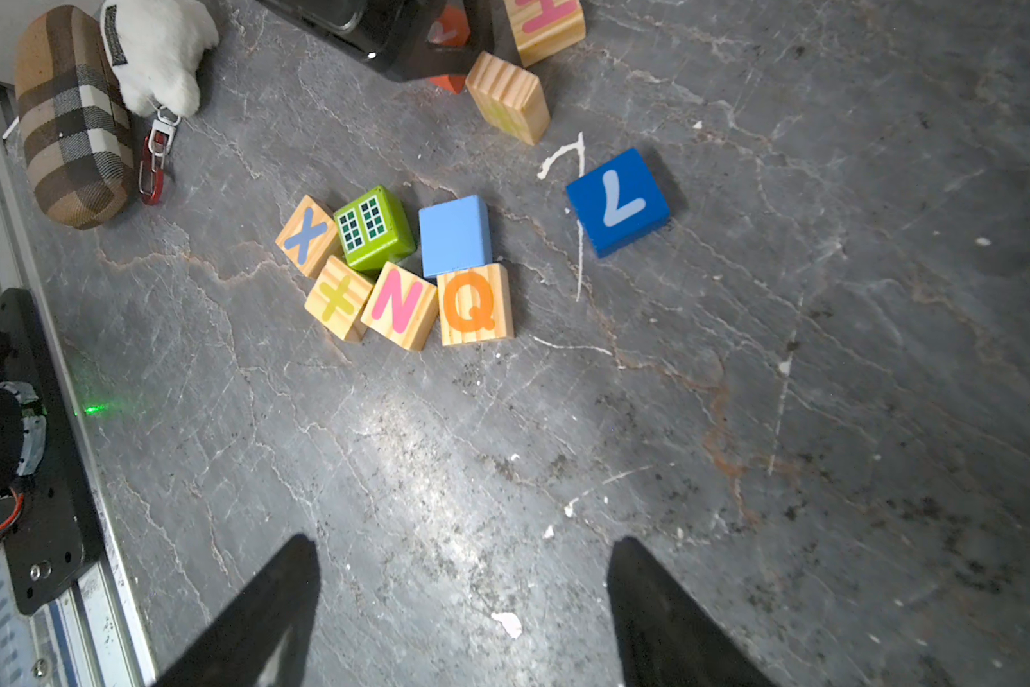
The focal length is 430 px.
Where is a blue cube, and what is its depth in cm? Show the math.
Location: (455, 234)
Opposite edges: (421, 244), (489, 228)
Apparent span = sqrt((489 - 421)**2 + (244 - 228)**2) = 70 px
True span ~ 3.2 cm
Distance from the camera = focal length * true span / apparent span = 430 * 3.2 / 70 = 19.7 cm
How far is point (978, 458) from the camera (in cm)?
13.5
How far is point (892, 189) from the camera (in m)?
0.150
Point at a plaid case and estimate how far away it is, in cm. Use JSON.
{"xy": [74, 113], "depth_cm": 27.0}
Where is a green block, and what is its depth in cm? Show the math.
Location: (373, 229)
Opposite edges: (342, 247), (405, 214)
Apparent span = sqrt((405 - 342)**2 + (247 - 214)**2) = 71 px
True span ~ 3.3 cm
Distance from the camera = focal length * true span / apparent span = 430 * 3.3 / 71 = 20.0 cm
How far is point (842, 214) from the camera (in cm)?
15.4
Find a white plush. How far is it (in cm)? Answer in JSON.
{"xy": [164, 26], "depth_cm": 25.1}
